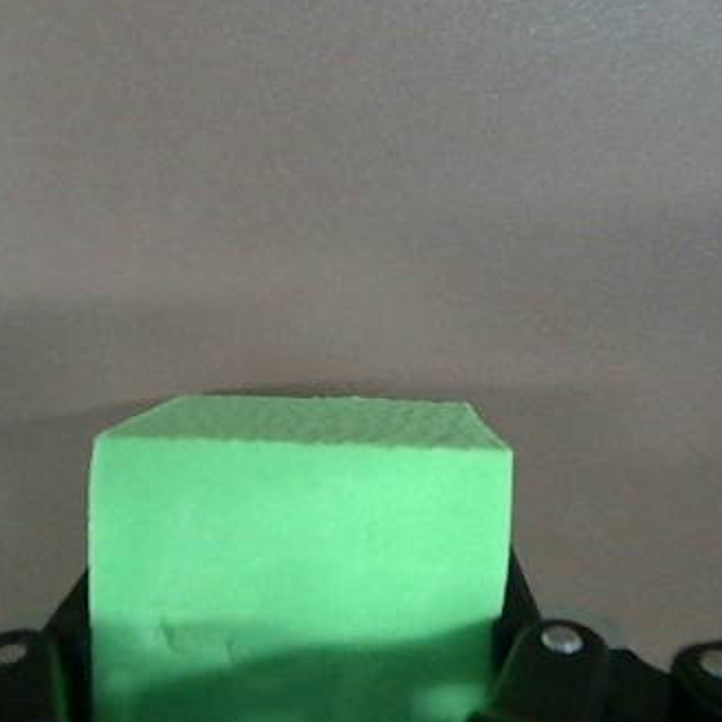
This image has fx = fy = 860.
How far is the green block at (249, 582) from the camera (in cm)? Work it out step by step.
True size: about 5.5 cm
Edge pixels: (91, 582), (502, 582)
Apparent size = 502 - 91 = 411 px
Distance = focal length * true size / apparent size = 860 * 5.5 / 411 = 11.5 cm
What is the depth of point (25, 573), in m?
0.187
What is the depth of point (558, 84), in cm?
17.9
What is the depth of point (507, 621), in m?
0.121
